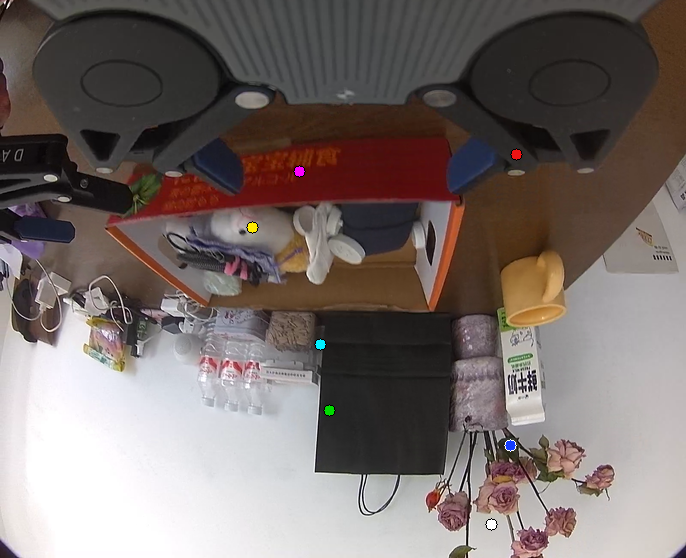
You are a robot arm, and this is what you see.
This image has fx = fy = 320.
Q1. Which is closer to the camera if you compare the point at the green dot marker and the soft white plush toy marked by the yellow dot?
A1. Closer: the soft white plush toy marked by the yellow dot

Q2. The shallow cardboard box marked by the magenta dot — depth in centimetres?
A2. It's 22.8cm away.

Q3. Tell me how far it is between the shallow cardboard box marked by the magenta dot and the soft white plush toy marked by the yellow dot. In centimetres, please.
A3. 7.4cm or so.

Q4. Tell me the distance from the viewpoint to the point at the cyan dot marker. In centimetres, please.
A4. Close to 65.8cm.

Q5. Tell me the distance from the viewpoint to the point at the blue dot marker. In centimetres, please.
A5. Maybe 48.0cm.

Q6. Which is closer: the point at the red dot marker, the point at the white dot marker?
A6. The point at the red dot marker, it seems.

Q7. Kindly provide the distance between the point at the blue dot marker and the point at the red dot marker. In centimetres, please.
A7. About 60.3cm, straight-line.

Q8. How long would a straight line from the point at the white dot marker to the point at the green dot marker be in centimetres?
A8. About 47.6cm, straight-line.

